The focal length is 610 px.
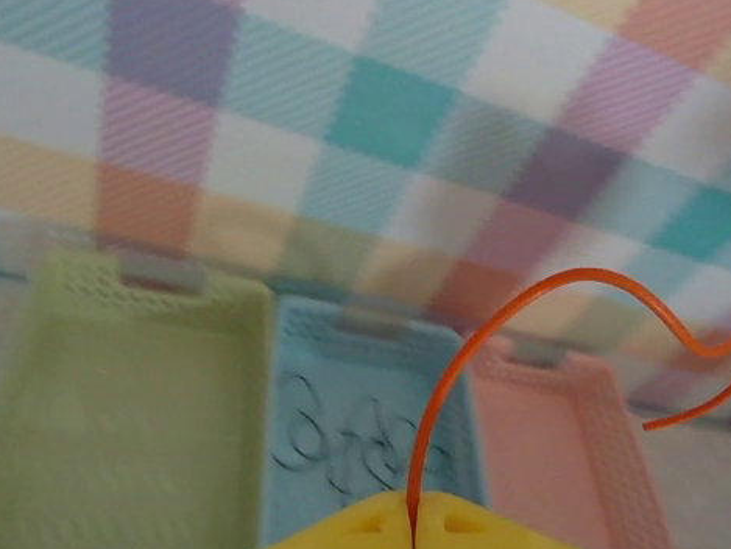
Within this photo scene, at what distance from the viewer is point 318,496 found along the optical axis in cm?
58.7

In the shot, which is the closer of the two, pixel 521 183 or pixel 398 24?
pixel 398 24

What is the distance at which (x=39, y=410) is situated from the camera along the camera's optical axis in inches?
21.77

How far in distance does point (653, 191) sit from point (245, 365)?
44.7 cm

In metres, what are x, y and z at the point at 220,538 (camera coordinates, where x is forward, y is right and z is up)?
(0.533, -0.125, -0.230)

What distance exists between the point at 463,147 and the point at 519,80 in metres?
0.076

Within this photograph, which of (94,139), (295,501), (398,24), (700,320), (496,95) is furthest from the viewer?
(700,320)

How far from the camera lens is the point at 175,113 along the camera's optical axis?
51.5 cm

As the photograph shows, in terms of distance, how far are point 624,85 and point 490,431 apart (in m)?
0.410

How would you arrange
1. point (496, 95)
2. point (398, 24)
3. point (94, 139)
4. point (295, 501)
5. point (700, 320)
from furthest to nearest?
point (700, 320), point (295, 501), point (94, 139), point (496, 95), point (398, 24)

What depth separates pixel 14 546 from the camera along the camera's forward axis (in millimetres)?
480

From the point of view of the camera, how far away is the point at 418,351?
69.4cm

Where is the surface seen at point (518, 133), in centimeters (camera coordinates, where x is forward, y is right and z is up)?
(52.6, 13.3, 12.2)

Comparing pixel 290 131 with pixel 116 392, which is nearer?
pixel 290 131

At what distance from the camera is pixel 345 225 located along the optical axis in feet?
1.982

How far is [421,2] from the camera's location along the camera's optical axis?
1.459 feet

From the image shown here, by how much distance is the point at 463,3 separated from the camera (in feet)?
1.460

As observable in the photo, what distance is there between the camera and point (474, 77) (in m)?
0.487

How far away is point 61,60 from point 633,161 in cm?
48.2

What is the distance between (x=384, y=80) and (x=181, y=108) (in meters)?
0.166

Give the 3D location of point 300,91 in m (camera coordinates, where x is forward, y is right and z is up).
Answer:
(0.499, -0.051, 0.146)

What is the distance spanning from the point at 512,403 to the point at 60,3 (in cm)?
61.0

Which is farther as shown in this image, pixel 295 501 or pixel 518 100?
pixel 295 501
